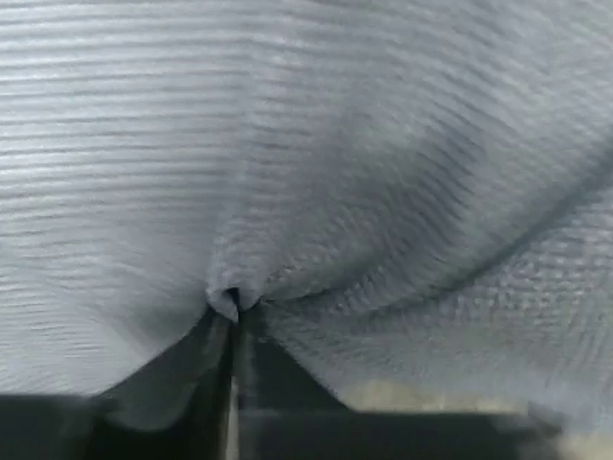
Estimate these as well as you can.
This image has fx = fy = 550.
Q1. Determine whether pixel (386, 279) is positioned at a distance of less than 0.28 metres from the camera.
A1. Yep

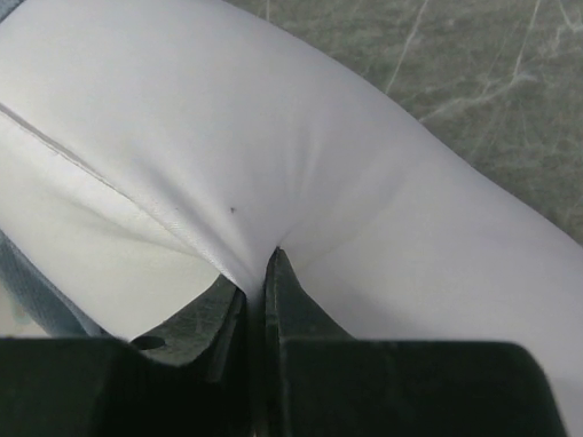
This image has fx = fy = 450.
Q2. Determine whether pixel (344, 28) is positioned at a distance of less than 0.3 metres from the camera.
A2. Nope

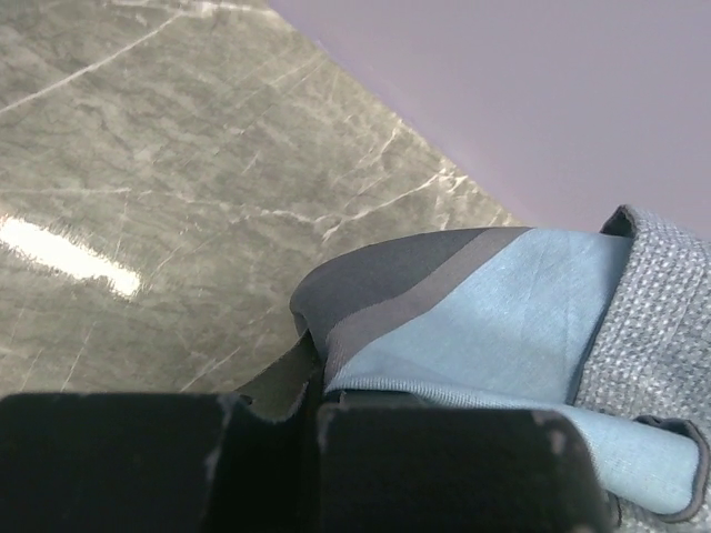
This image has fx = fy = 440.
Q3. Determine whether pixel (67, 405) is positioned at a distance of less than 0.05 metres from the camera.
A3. Yep

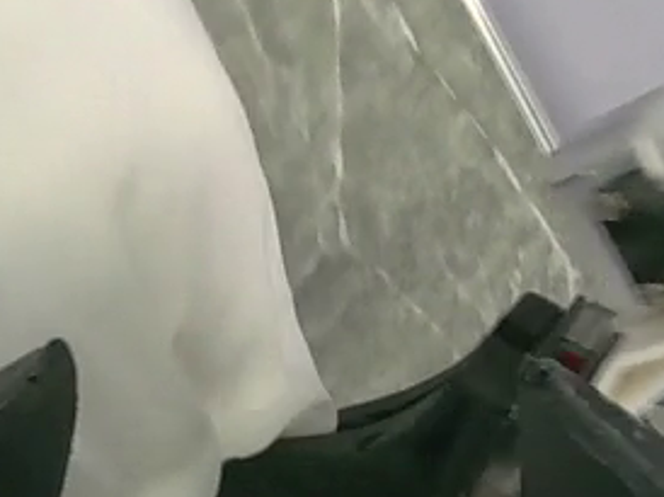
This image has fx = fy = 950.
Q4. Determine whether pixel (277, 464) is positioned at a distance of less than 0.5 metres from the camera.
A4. Yep

